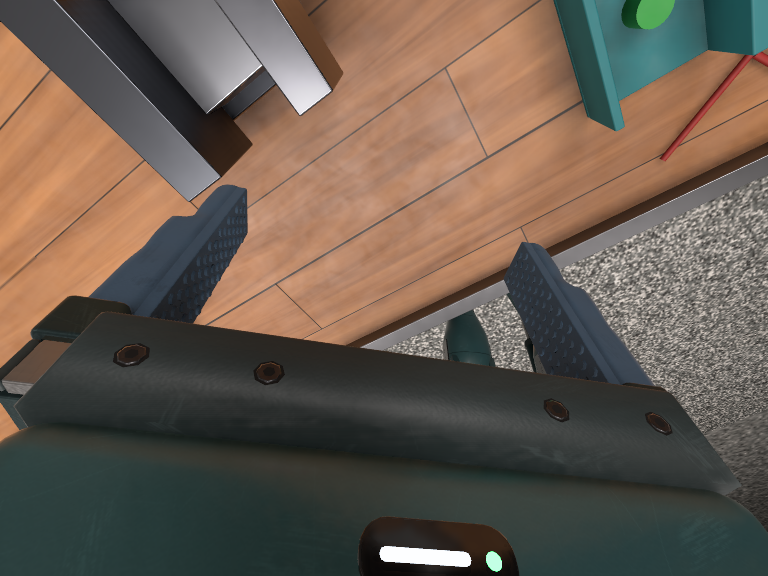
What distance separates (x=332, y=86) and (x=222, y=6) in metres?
0.087

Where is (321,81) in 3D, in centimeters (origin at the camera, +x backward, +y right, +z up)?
(-28.0, -4.8, 15.8)

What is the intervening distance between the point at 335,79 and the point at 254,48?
0.069 meters

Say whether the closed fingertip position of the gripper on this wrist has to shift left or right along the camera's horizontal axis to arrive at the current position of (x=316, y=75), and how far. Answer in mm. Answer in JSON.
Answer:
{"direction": "left", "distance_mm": 52}

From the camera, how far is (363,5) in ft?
1.243

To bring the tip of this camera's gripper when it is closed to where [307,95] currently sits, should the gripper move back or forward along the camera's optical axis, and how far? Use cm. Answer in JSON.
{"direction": "forward", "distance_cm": 13.4}

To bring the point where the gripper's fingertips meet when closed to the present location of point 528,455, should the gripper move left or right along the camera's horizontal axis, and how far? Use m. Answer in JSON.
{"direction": "right", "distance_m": 0.022}

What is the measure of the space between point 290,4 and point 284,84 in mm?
69

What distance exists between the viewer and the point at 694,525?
0.173ft

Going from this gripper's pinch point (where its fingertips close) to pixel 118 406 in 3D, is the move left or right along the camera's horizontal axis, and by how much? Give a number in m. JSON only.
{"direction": "left", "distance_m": 0.037}

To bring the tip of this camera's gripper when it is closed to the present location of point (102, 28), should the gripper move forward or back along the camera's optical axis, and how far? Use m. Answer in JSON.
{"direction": "forward", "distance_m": 0.126}

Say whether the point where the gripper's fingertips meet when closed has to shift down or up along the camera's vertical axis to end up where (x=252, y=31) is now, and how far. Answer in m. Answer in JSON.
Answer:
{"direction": "up", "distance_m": 0.162}

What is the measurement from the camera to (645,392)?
0.074 meters

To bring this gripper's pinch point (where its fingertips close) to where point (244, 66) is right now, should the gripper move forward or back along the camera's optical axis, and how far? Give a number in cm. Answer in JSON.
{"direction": "forward", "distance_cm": 16.4}

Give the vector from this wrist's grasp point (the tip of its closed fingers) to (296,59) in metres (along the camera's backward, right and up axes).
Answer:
(-0.120, -0.066, 0.148)

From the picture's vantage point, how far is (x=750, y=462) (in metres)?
2.653

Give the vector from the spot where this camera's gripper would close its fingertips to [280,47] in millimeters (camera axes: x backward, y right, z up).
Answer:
(-115, -76, 154)

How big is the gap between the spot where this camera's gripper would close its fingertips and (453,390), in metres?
0.096

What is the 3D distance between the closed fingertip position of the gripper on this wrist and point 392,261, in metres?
0.418

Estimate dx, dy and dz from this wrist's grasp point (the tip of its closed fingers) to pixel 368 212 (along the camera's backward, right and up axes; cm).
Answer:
(-36.8, -2.3, 8.6)
